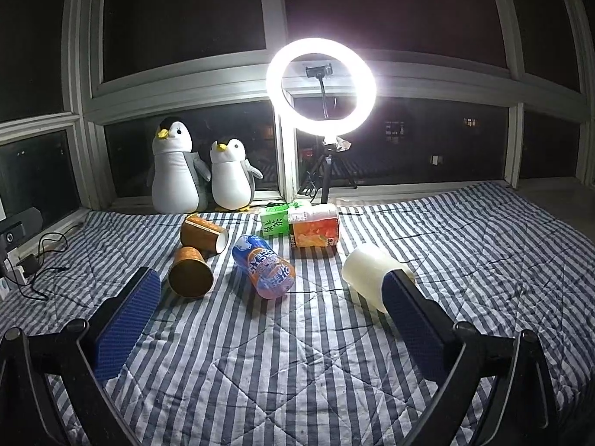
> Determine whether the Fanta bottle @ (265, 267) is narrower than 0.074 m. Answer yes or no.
yes
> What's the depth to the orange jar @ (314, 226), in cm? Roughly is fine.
~51 cm
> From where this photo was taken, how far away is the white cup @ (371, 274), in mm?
~347 mm
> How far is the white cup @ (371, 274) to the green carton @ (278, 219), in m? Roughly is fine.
~0.28 m
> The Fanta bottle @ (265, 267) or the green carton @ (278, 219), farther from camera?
the green carton
